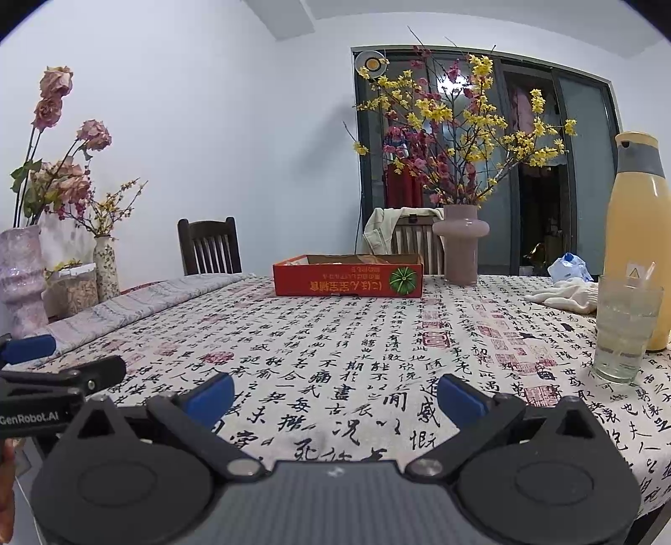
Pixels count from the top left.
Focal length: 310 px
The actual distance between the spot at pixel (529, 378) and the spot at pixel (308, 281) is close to 0.482 metres.
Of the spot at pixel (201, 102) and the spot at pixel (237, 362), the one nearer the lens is the spot at pixel (237, 362).
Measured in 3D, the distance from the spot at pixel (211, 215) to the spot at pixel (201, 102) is 0.568 metres.
